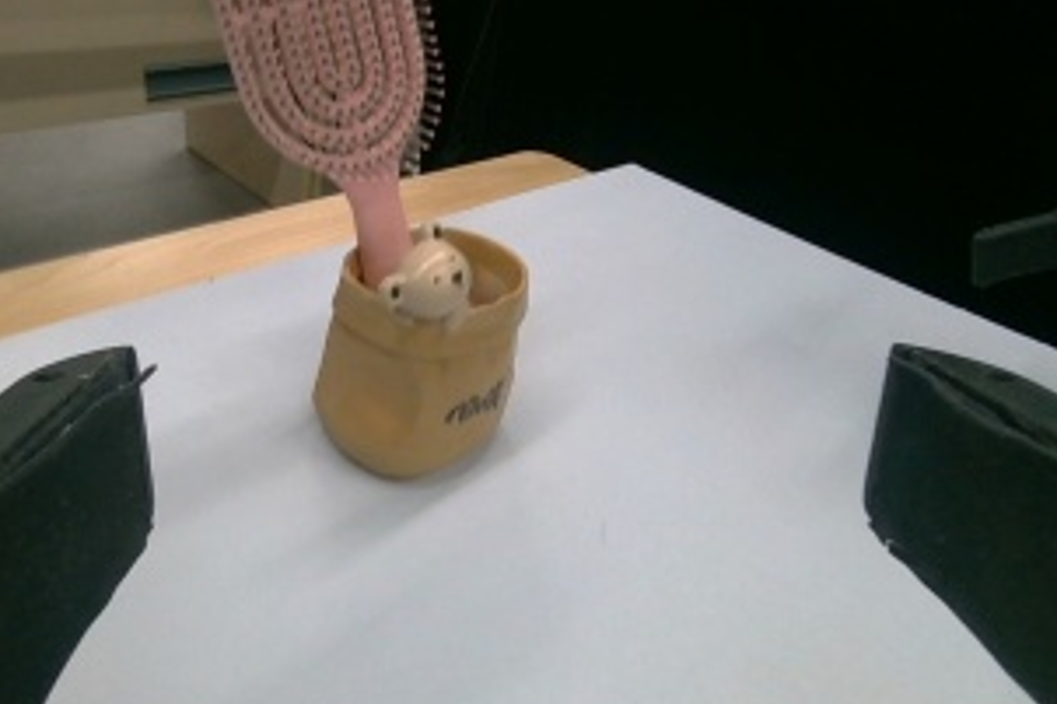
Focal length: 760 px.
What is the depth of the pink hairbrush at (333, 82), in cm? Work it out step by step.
Physical size: about 6.7 cm
Endpoints: (245, 110), (425, 55)
Size in the image = sqrt((425 - 245)^2 + (110 - 55)^2) = 188 px
Distance = focal length * physical size / size in the image = 760 * 6.7 / 188 = 27.1 cm
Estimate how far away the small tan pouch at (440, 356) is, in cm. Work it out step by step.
Physical size: about 7.4 cm
Endpoints: (330, 333), (511, 372)
Size in the image = sqrt((511 - 330)^2 + (372 - 333)^2) = 185 px
Distance = focal length * physical size / size in the image = 760 * 7.4 / 185 = 30.4 cm
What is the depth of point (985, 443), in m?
0.074
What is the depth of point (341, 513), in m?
0.293
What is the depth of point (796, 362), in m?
0.422
